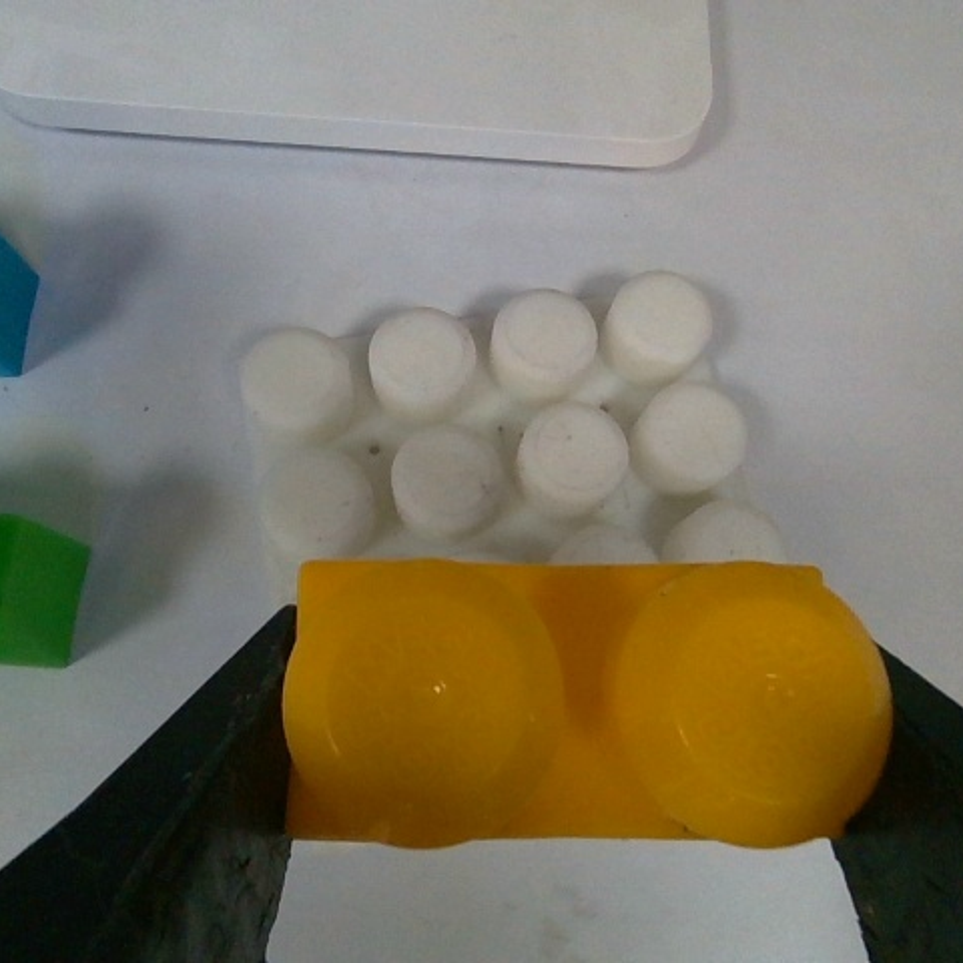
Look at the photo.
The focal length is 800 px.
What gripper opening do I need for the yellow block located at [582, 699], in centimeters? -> 2.8 cm
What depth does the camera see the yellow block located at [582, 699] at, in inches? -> 3.3 in
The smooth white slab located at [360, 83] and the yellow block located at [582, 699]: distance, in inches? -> 8.4 in
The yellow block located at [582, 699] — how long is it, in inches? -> 2.2 in
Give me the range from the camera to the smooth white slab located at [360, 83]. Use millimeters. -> 235 mm
